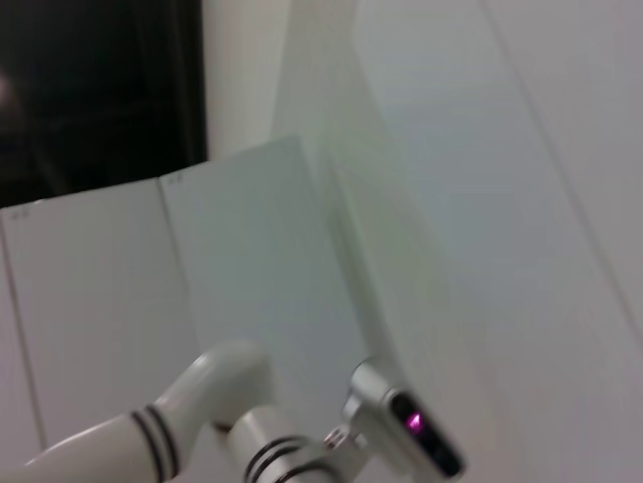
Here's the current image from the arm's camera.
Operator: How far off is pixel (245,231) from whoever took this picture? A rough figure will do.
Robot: ~1.3 m
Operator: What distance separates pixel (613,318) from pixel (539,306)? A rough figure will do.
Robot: ~0.1 m
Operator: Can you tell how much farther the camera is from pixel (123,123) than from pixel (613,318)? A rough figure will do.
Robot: ~3.2 m
